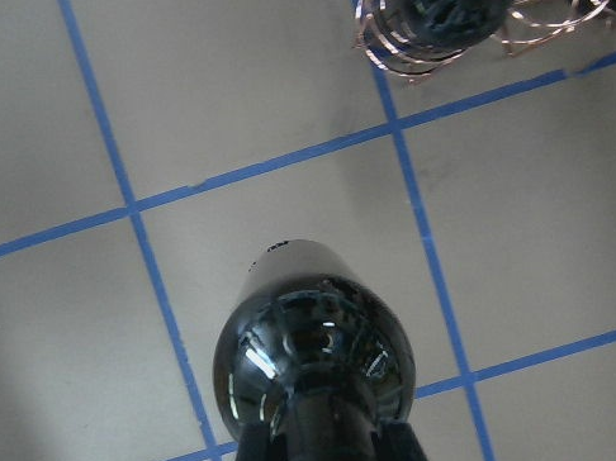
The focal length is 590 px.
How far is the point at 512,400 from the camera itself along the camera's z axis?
1.795 ft

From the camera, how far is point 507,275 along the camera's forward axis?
1.760 feet

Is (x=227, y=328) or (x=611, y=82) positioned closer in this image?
(x=227, y=328)

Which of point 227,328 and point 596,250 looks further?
point 596,250

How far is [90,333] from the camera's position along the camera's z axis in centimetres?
53.1

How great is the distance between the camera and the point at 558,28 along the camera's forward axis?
1.695ft

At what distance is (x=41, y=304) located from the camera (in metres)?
0.527

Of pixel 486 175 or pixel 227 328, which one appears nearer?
pixel 227 328

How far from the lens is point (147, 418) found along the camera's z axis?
1.770 feet

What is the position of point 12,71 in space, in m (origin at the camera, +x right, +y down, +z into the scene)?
(-0.260, -0.140, 0.508)

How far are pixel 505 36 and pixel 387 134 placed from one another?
0.427ft

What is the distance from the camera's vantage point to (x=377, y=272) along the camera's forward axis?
533mm

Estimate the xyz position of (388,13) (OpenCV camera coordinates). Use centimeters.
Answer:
(5.1, -14.0, 38.4)

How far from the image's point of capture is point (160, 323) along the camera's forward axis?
0.532 meters

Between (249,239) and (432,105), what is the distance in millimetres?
199

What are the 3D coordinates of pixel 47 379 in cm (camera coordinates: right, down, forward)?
(-24.1, 13.8, 53.4)

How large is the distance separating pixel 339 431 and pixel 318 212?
39.0 centimetres

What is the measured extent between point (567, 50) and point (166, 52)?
34.6cm

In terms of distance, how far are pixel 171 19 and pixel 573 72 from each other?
0.350 meters

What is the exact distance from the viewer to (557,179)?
0.530 meters

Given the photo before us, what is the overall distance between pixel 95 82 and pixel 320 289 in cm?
38.9
